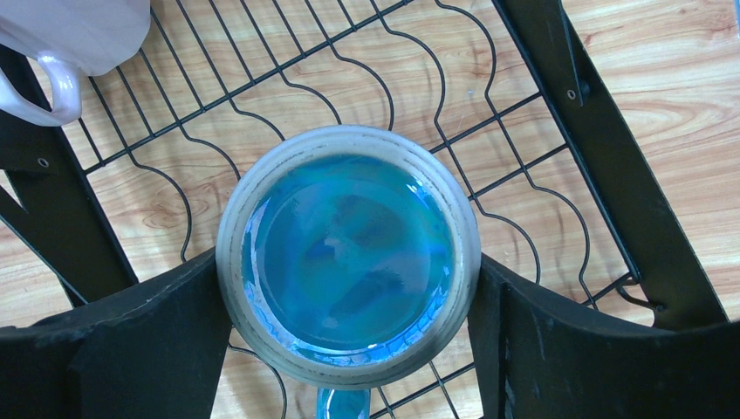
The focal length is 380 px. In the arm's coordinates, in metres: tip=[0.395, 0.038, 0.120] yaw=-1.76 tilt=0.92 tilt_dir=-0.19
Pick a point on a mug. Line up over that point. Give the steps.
Mug: pixel (80, 35)
Where the gripper would land: (351, 252)
Offset right in the image ≈ -0.142 m
Offset up in the image ≈ 0.110 m
Image right, in the arm's axes = (cos(yaw), sin(yaw)) = (cos(-1.76), sin(-1.76)) = (-0.188, -0.982)
Image up, in the arm's axes = (-sin(yaw), cos(yaw)) = (0.982, -0.188)
Move = offset right × image right + offset up × image up = -0.142 × (-0.188, -0.982) + 0.110 × (0.982, -0.188) = (0.135, 0.119) m
Target = tip + move = (0.395, 0.038) + (0.135, 0.119) = (0.530, 0.157) m
Length of the move = √(0.135² + 0.119²) = 0.180 m
Already lined up (within 0.02 m)? 0.180 ≥ 0.02, so no
